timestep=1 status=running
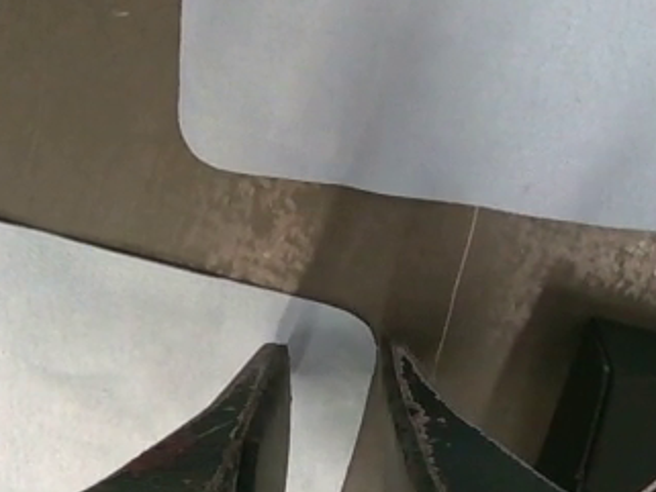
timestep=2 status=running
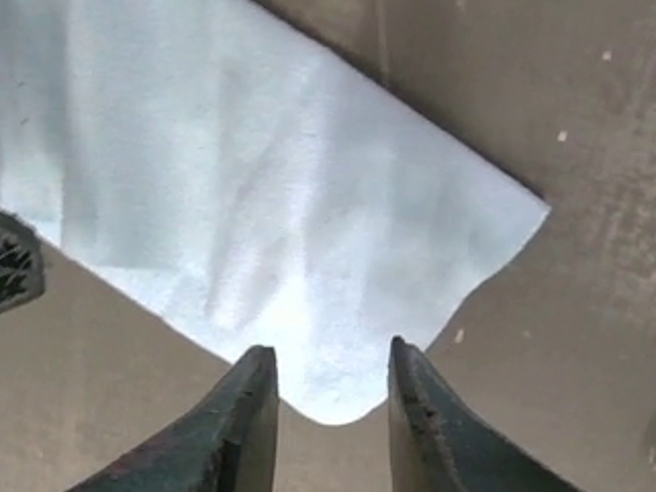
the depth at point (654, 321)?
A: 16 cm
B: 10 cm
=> A
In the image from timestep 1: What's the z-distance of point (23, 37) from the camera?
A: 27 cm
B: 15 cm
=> B
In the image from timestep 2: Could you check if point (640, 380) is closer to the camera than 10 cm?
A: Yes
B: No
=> B
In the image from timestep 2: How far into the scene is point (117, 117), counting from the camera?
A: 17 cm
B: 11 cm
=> A
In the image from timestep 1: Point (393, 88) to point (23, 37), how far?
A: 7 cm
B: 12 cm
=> A
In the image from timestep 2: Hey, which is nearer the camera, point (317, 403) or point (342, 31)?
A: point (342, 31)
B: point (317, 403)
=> A
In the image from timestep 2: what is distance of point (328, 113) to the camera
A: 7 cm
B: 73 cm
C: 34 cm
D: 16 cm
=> D
